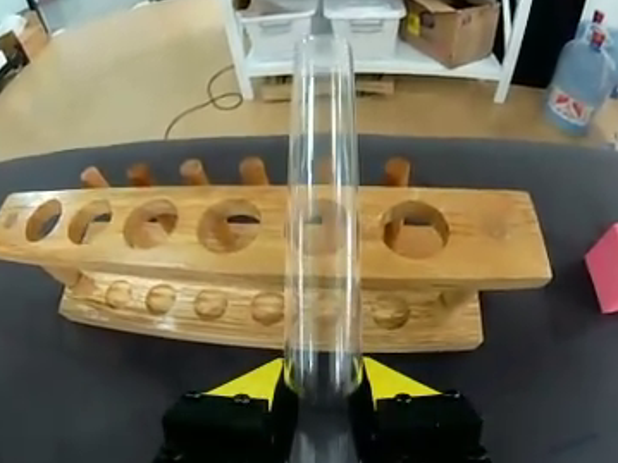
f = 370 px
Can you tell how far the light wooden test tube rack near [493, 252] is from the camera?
About 10.2 cm

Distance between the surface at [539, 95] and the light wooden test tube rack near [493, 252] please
About 180.9 cm

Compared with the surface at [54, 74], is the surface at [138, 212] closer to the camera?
Yes

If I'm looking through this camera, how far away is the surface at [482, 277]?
About 9.8 cm

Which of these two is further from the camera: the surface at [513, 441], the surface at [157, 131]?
The surface at [157, 131]

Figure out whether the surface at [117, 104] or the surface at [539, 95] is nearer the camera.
The surface at [539, 95]

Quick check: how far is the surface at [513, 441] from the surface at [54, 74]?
About 318.8 cm

